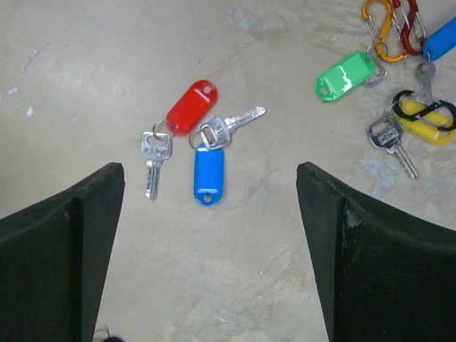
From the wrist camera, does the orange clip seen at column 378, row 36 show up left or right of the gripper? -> The orange clip seen at column 378, row 36? right.
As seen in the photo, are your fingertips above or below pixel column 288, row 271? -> In the photo, the fingertips are above pixel column 288, row 271.
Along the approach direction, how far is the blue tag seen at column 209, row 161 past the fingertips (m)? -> About 0.070m, forward only.
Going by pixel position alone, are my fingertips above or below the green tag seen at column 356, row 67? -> In the picture, the fingertips are below the green tag seen at column 356, row 67.
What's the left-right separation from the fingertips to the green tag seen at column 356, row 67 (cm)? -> Roughly 10.9cm right for the green tag seen at column 356, row 67.
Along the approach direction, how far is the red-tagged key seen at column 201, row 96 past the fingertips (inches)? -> That'd be 4.3in.
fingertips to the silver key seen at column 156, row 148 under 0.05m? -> No
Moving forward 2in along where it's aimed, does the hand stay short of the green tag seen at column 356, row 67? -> Yes
